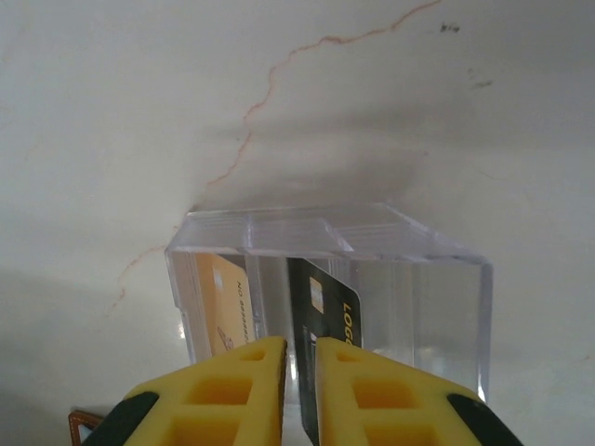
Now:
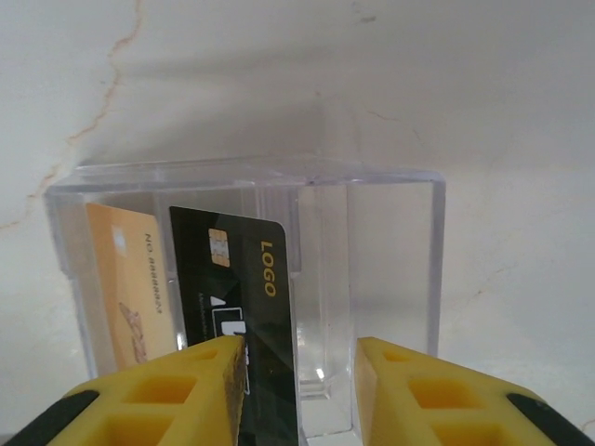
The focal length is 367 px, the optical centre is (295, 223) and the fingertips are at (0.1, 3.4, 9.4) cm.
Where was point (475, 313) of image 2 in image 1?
[578, 378]
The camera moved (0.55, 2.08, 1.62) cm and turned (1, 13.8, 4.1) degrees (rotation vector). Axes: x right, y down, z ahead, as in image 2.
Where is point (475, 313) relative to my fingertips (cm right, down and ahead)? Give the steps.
Same point in image 1: (578, 378)
Lens distortion: small
Without the rotation = (578, 378) rotated by (-1, -13.8, -4.1) degrees = (467, 349)
Disparity in y = 349 - 313 = 36 px
Pixels from centre = 349 - 223 = 126 px
Depth = (focal length * move down - pixels from centre * move ahead) / disparity = (367 * 2.08 - 126 * 1.62) / 36 = (763.36 - 204.12) / 36 = 559.24 / 36 = 15.5 cm
Right of the camera = (x - centre x) * depth / focal length = (475 - 295) * 15.5 / 367 = 7.6 cm
Down from the camera = (y - centre y) * depth / focal length = (313 - 223) * 15.5 / 367 = 3.8 cm
From the fingertips = (right, down, depth) - fingertips = (7.6, 3.8, 15.5) - (0.1, 3.4, 9.4) = (7.5, 0.4, 6.1) cm
Between the fingers? no
